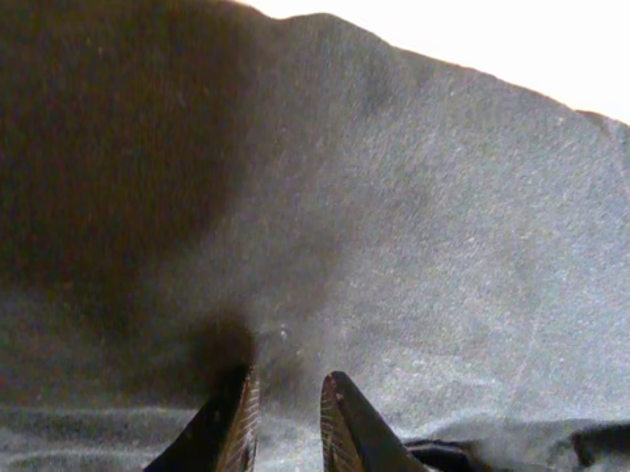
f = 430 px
### From the camera, how far is the spot at pixel (418, 399)?
134 mm

### Depth to the spot at pixel (229, 370), please.
116 mm

### 80 mm: is the spot at pixel (423, 340) farther than that from the camera?
yes

### Please tell me the depth of the spot at pixel (335, 437) as seen from the camera.
84 mm

### What's the distance from my viewpoint to the spot at pixel (240, 421)?
80 mm

### Say how far the spot at pixel (238, 400) is from the spot at pixel (335, 437).
22 mm

